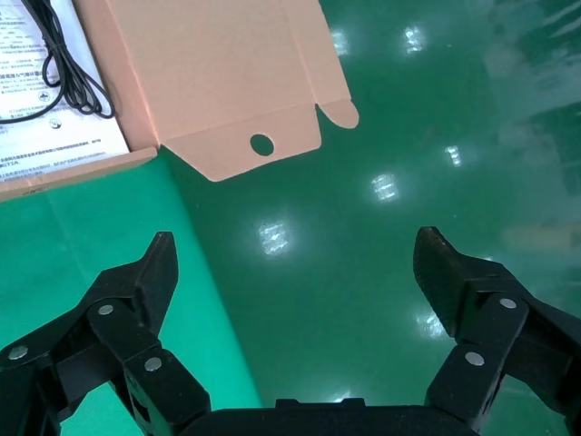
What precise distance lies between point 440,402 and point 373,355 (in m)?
0.456

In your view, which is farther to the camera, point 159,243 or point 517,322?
point 159,243

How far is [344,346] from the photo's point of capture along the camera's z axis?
1.543ft

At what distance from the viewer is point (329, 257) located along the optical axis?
0.481 metres

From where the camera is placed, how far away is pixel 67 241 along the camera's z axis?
0.295 metres

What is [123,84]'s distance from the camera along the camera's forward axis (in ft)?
1.003

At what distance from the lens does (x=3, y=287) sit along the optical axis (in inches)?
10.39

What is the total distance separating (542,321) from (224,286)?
1.000ft

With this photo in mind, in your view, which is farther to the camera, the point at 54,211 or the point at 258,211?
the point at 258,211

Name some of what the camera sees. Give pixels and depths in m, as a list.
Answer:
- lid (220, 63): 0.329 m

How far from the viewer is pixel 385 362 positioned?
20.19 inches

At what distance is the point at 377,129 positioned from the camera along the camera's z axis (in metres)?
0.602

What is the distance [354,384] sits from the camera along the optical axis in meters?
0.468

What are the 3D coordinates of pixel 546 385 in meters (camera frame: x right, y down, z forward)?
(0.064, 0.042, 0.101)

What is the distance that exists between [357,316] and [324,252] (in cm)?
9.3

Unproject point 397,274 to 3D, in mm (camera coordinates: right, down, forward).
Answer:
(149, 80, 566)

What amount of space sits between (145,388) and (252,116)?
11.41 inches

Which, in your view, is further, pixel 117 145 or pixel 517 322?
pixel 117 145
